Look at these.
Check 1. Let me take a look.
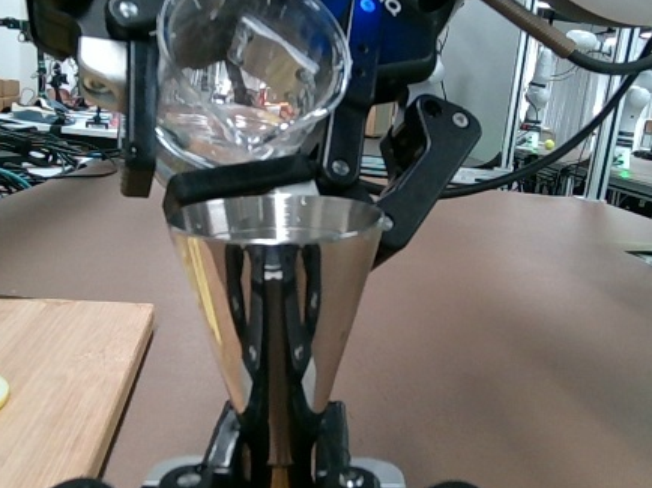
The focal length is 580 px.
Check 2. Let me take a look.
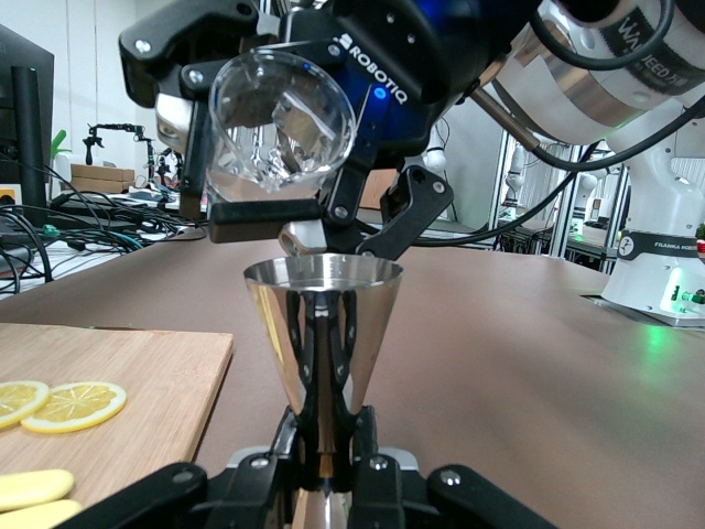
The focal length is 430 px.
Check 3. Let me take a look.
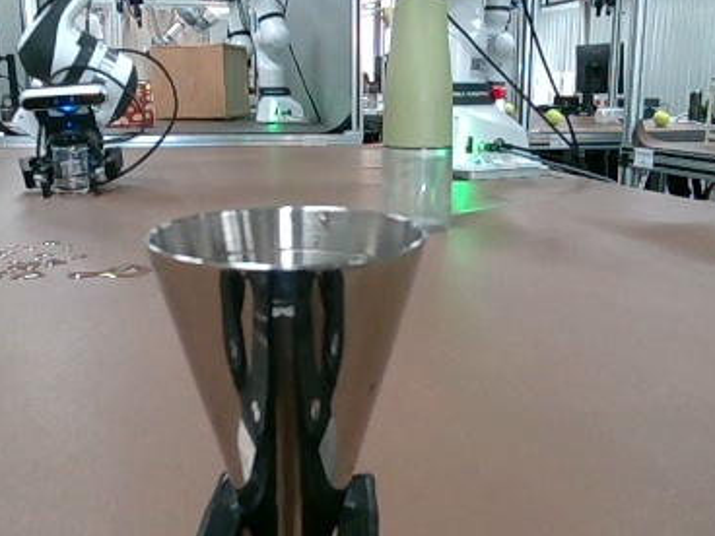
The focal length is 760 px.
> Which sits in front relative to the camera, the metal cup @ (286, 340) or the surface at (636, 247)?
The metal cup @ (286, 340)
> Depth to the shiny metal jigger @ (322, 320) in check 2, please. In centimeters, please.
Approx. 10.6 cm
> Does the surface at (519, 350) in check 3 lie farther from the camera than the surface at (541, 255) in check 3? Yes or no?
No
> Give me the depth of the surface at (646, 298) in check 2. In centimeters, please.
Approx. 76.3 cm
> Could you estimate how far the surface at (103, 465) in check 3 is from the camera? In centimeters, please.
Approx. 28.4 cm
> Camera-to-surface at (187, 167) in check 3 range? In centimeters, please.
Approx. 132.5 cm
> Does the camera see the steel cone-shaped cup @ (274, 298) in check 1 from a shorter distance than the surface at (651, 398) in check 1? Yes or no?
Yes
